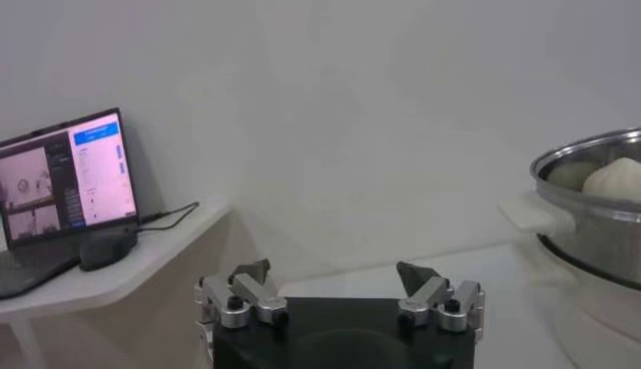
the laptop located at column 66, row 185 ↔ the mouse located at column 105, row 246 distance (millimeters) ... 323
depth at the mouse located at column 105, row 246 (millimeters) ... 494
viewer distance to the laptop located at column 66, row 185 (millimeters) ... 706
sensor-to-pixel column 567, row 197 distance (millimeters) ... 301
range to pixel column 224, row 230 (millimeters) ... 728
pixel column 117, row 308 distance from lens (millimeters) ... 819
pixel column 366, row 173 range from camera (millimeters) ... 652
